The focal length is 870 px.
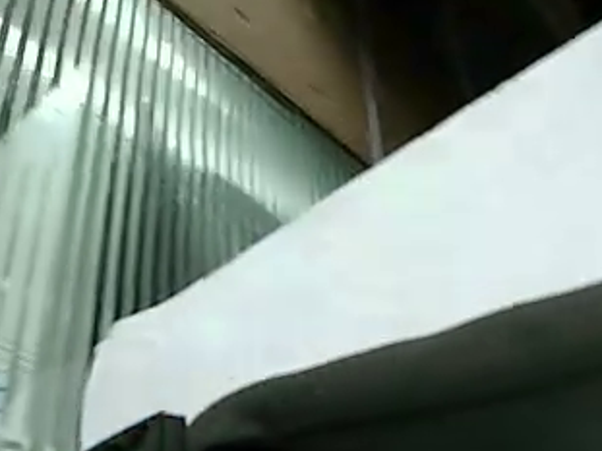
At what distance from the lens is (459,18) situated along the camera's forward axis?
2009mm

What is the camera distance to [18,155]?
1040 millimetres

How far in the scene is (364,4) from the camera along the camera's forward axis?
1803 millimetres

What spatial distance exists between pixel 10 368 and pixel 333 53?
911 mm

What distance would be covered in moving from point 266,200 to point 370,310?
78.9 centimetres

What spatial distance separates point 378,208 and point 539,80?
0.129 m

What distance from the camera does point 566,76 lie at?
56.2 cm

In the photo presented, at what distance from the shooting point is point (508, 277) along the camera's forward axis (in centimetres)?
50.6

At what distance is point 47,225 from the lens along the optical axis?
1026mm

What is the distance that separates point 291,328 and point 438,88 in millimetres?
1349

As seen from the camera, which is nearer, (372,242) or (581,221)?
(581,221)

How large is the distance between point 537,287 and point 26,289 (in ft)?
2.122

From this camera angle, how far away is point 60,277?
100.4cm

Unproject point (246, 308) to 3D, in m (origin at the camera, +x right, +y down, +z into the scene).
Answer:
(-0.041, 0.063, 0.658)

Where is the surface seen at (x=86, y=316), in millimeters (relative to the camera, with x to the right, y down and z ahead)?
(-252, 106, 1005)

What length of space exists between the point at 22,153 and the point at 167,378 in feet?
1.568

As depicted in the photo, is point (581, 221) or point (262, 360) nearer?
point (581, 221)

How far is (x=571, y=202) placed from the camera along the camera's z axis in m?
0.504

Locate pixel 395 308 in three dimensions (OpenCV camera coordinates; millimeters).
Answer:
(59, 52, 551)

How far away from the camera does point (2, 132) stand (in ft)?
3.418
